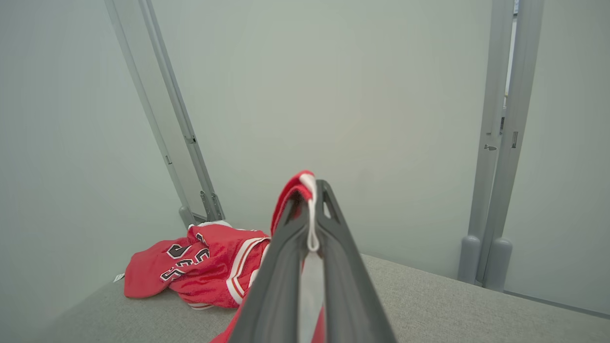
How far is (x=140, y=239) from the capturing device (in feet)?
2.532

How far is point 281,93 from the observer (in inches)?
25.90

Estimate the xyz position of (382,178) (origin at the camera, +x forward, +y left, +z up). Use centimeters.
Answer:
(60.2, -19.4, -1.8)

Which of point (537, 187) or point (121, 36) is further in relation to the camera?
point (121, 36)

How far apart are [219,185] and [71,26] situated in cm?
64.4

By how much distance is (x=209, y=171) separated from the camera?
3.127 feet

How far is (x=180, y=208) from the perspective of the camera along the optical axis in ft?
2.929

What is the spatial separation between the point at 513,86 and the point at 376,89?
0.804ft

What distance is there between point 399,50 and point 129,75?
80.2cm

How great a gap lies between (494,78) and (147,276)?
702 mm

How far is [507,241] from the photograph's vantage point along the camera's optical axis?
1.676 feet

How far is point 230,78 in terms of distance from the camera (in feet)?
2.387

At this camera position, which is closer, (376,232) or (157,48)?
(376,232)

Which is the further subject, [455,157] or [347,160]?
[347,160]

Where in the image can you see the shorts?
[296,186]

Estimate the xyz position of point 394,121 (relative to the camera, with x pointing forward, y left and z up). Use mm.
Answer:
(540, -201, 113)

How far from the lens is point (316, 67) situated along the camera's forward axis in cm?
58.4

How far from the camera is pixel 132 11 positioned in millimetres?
754
